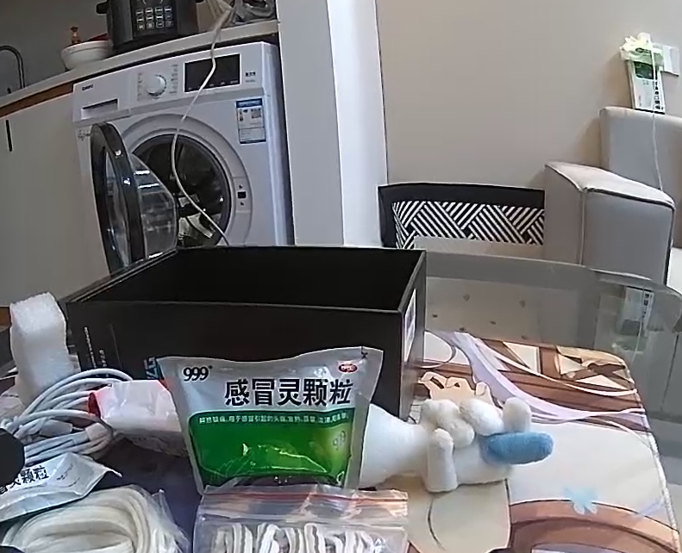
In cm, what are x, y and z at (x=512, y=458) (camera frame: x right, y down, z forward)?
(7.2, 7.0, 19.8)

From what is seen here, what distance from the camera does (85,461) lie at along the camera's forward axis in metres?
0.210

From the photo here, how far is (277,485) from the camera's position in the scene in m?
0.189

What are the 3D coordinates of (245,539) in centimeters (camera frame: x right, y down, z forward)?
(-3.0, 8.5, 15.4)

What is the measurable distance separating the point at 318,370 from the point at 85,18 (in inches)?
90.25

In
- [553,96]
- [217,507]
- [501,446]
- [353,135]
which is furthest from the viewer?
[553,96]

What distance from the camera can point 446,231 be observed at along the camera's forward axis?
1707mm

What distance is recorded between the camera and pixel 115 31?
4.387 ft

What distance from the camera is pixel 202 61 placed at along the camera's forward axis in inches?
47.50

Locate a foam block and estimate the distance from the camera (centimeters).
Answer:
[41,338], 22.1 centimeters

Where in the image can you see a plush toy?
(455, 441)

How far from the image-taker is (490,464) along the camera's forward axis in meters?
0.206

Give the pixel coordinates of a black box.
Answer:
[257,303]

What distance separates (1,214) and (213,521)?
1940 mm

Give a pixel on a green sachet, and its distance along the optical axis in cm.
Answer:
[274, 424], 19.3 cm

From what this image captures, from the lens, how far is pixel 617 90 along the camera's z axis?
1.428 metres

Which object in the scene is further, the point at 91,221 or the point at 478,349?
the point at 91,221

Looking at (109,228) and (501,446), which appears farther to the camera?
(109,228)

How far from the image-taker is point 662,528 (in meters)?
0.179

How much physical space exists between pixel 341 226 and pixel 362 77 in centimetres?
47.6

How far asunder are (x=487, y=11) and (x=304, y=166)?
85.3 centimetres
